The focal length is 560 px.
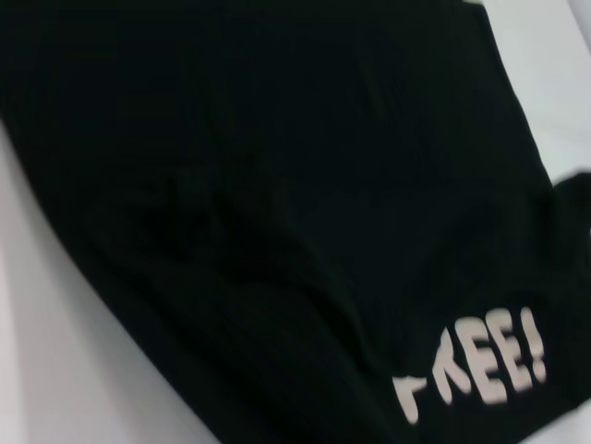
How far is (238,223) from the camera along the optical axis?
282 millimetres

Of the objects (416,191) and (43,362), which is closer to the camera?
(43,362)

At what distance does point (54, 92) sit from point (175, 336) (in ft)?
0.390

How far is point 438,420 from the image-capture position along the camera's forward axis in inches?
12.87

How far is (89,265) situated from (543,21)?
0.732 m

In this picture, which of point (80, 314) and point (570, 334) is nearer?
point (80, 314)

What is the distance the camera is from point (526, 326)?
41.8 centimetres

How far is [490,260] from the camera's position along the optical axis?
1.382 ft

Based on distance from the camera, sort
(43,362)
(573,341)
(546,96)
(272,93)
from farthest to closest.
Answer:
(546,96) → (573,341) → (272,93) → (43,362)

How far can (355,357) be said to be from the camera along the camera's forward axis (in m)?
0.303

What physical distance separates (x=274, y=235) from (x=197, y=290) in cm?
5.6

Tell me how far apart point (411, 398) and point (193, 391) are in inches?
5.38

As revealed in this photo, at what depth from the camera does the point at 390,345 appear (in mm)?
324

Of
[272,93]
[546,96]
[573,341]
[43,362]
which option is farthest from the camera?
[546,96]

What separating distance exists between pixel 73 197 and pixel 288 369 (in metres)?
0.122

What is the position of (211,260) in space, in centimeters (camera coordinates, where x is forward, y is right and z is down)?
(26.6, -3.7, 1.7)

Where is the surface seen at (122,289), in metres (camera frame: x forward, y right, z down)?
(0.233, -0.069, 0.027)

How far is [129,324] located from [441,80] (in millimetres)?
364

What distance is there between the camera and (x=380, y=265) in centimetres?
34.7

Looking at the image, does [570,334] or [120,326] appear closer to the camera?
[120,326]

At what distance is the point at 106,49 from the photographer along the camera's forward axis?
10.81 inches

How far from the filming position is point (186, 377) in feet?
0.786

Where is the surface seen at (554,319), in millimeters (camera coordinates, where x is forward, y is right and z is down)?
(441, 206, 73)
